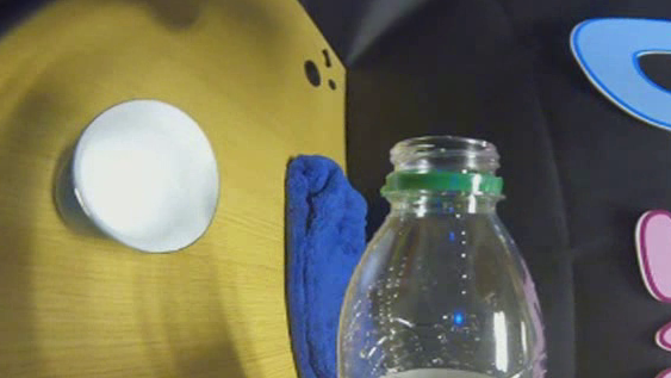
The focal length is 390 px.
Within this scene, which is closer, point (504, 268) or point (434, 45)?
point (504, 268)

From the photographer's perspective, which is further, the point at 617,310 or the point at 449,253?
the point at 617,310

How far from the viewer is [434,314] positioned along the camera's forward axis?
0.087 meters

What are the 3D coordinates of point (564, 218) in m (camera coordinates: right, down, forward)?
(0.285, 0.031, 0.416)

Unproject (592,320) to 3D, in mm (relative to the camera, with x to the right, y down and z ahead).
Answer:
(316, 173, 363)

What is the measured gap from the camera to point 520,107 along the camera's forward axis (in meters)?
0.463

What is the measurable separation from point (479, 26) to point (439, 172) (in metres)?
0.463

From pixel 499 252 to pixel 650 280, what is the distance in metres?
0.415

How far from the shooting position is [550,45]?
0.432 meters

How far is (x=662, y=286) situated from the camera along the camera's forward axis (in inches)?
12.52

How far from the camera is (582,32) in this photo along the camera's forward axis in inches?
16.10

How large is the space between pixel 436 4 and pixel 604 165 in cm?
33.6

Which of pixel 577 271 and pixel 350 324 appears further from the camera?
pixel 577 271

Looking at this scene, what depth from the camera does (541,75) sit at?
0.443 m

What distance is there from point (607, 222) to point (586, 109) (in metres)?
0.177

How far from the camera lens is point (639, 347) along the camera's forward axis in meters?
0.317

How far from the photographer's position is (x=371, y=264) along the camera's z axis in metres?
0.102
